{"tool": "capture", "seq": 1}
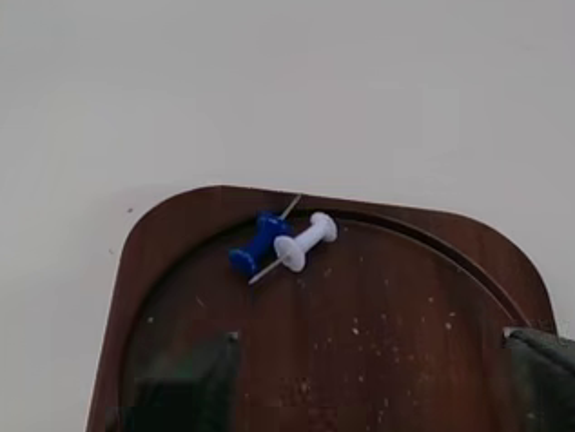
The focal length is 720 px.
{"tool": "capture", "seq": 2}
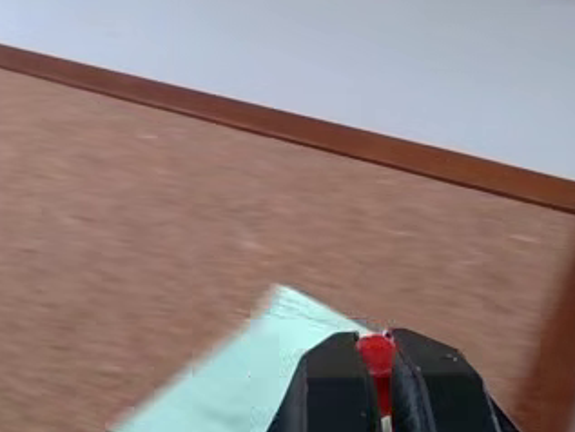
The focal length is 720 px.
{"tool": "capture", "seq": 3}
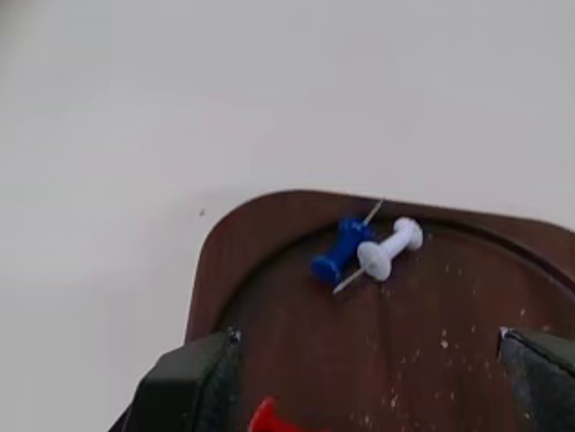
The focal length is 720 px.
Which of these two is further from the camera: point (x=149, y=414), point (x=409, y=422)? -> Point (x=409, y=422)
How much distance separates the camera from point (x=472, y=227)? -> 6.3 in
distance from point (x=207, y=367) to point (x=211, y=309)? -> 1.9 in
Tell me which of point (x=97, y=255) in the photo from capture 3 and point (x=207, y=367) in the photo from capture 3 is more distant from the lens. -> Point (x=97, y=255) in the photo from capture 3
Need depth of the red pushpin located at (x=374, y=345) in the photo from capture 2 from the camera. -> 3.6 in
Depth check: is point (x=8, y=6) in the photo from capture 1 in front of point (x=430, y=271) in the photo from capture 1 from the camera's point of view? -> No
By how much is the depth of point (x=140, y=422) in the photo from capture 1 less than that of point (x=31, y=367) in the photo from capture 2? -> 4.8 in
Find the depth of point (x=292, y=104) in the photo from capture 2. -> 12.9 in
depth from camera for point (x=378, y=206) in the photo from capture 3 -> 6.2 in
